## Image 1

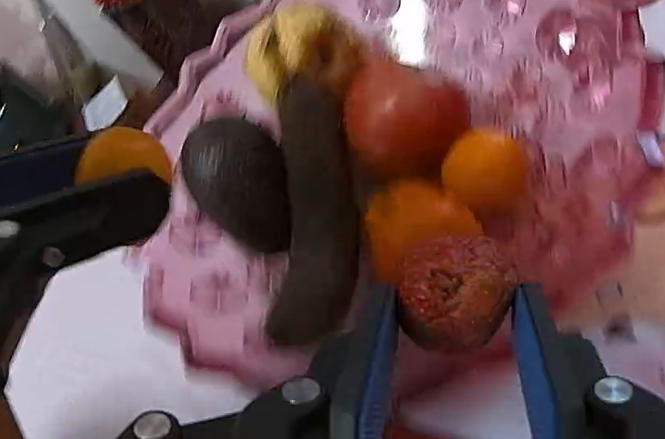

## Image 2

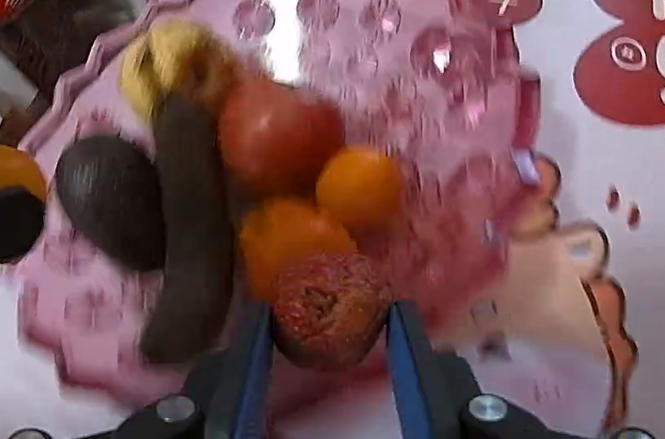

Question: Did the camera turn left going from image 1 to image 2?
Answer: no

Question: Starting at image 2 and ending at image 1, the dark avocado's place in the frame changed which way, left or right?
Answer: right

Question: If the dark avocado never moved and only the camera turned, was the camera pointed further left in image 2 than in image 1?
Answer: no

